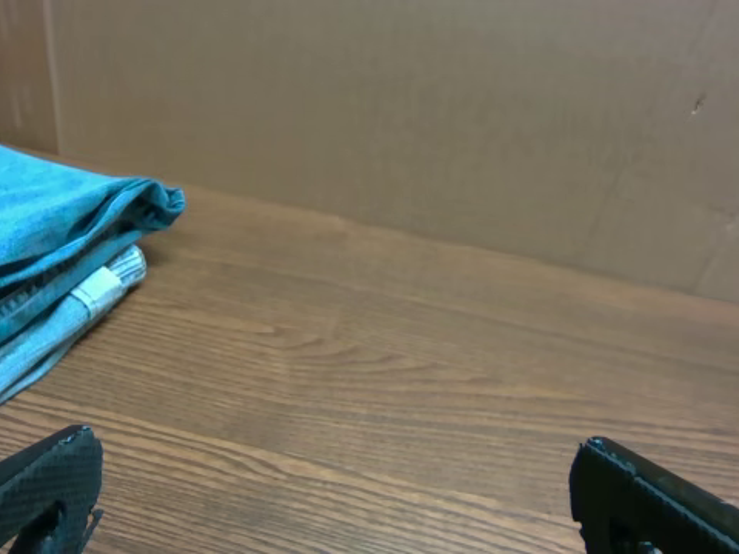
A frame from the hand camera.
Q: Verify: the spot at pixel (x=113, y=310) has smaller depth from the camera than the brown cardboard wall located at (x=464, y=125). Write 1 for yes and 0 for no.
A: 1
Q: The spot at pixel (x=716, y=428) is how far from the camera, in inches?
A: 16.2 in
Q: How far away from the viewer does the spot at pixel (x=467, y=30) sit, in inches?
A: 20.7 in
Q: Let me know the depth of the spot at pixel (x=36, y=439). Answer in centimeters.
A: 27.0 cm
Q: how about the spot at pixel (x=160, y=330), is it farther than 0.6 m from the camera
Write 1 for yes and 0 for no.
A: 0
